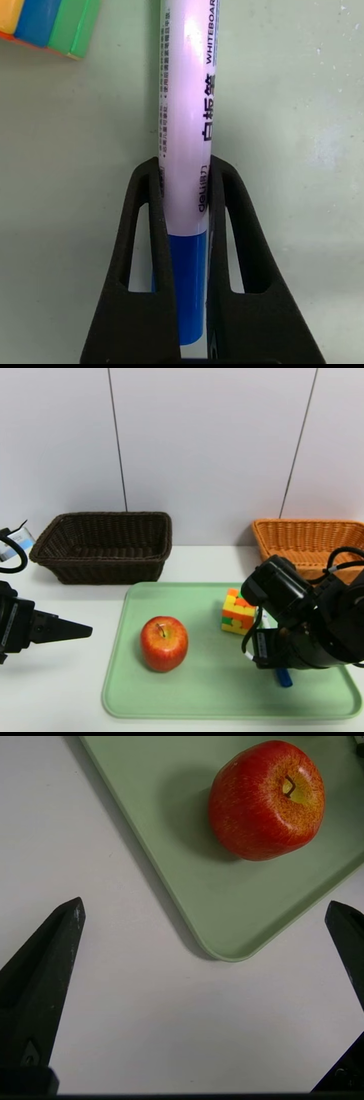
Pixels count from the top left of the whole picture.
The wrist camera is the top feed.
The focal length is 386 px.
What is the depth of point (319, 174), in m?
0.127
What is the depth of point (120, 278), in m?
0.083
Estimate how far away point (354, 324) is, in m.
0.142
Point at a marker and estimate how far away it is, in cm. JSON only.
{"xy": [186, 121], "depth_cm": 10.3}
